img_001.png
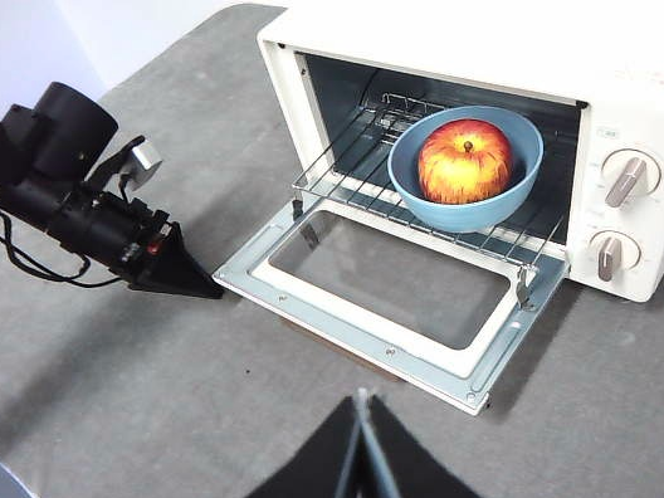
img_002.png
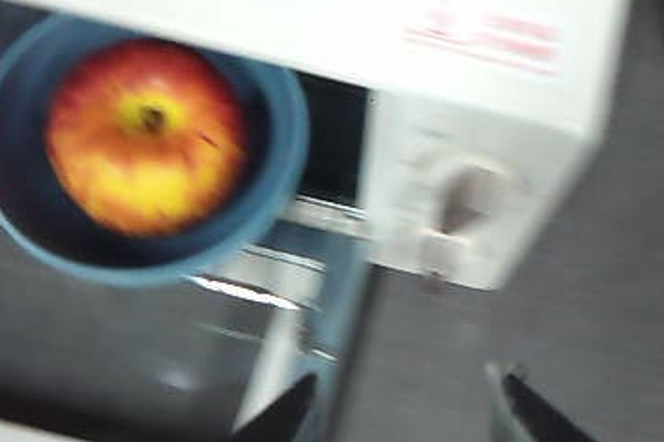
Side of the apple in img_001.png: right.
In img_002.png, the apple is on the left.
